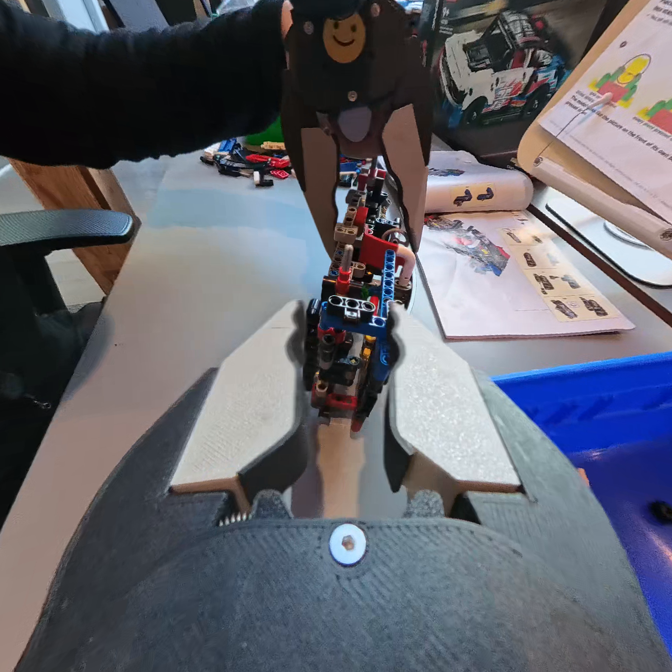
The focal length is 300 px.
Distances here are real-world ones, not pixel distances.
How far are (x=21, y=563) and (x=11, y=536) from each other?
0.020 metres

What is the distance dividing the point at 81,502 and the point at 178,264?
0.859 ft

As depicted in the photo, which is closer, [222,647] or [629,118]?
[222,647]

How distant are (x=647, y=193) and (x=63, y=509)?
0.581 m

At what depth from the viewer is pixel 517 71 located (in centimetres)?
50.7

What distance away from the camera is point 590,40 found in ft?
1.306

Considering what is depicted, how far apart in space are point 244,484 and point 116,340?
0.988 feet

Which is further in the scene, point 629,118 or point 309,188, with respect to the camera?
point 629,118

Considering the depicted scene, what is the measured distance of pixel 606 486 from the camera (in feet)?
0.668

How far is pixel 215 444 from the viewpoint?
0.071 meters

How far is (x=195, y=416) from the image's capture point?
7.9 cm

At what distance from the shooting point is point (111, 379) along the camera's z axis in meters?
0.268

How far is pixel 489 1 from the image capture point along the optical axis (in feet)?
1.705

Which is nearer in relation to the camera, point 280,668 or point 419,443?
point 280,668

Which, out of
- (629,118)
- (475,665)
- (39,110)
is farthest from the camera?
(629,118)

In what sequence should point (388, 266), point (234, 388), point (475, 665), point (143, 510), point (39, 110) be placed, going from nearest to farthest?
point (475, 665)
point (143, 510)
point (234, 388)
point (388, 266)
point (39, 110)

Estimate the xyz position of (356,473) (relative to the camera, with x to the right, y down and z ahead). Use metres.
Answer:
(0.015, 0.097, 0.215)

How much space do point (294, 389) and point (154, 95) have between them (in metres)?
0.336

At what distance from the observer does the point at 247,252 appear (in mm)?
394

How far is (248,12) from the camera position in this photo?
240 millimetres

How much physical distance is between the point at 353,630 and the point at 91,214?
60.6 centimetres

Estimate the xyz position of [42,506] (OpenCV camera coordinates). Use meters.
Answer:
(-0.189, 0.110, 0.205)

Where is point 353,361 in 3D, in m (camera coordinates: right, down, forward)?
(0.010, 0.014, 0.164)
